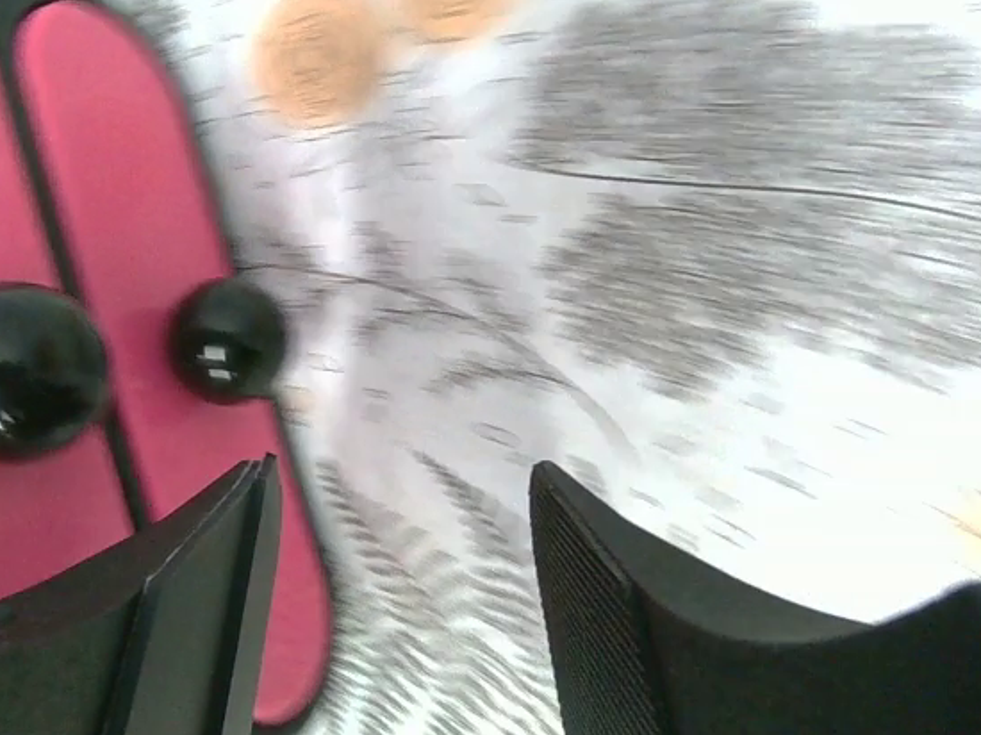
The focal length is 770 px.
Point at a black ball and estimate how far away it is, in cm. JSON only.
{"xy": [11, 359], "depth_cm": 12.0}
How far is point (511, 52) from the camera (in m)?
0.181
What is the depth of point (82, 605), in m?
0.076
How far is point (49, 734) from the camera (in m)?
0.060
